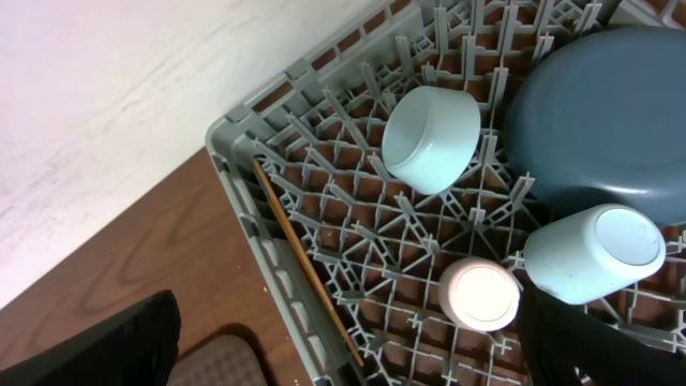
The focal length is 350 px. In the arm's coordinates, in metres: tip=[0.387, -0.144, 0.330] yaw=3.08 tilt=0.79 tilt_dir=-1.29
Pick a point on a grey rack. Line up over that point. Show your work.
Grey rack: at (384, 235)
Going straight down, the gripper lands at: (434, 307)
Gap right in the image ≈ -0.053 m
Gap up in the image ≈ 0.083 m
Image right, in the arm's axes = (cos(yaw), sin(yaw)) = (cos(3.08), sin(3.08)) = (-0.998, 0.062)
Image up, in the arm's axes = (-sin(yaw), cos(yaw)) = (-0.062, -0.998)
Move = gap right × image right + gap up × image up = -0.053 × (-0.998, 0.062) + 0.083 × (-0.062, -0.998) = (0.048, -0.086) m
Goal = tip + move = (0.387, -0.144) + (0.048, -0.086) = (0.435, -0.230) m
Distance to move = √(0.048² + (-0.086)²) = 0.098 m
Lined up before the move (within 0.02 m)? 0.098 ≥ 0.02, so no
